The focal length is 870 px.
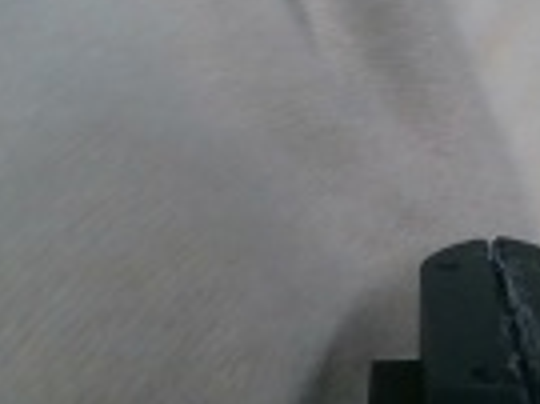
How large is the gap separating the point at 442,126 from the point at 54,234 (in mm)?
58

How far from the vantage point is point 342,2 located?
0.142 metres

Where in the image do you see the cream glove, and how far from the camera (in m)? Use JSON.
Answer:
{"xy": [30, 262], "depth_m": 0.127}

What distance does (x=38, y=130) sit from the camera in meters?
0.136

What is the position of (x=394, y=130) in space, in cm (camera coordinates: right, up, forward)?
(1.9, 1.1, 13.1)

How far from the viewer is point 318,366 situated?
0.324ft

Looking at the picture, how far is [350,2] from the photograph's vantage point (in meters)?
0.142

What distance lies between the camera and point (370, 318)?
101 mm

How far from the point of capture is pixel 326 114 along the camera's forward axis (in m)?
0.133

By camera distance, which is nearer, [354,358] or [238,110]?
[354,358]

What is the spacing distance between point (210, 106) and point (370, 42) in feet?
0.089

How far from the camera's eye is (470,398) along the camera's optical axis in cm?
7.5

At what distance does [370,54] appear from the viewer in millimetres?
137

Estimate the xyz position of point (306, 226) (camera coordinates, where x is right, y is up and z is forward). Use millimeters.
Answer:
(6, -4, 127)

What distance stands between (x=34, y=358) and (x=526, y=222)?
0.070 metres

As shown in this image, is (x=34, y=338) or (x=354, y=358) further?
(x=34, y=338)
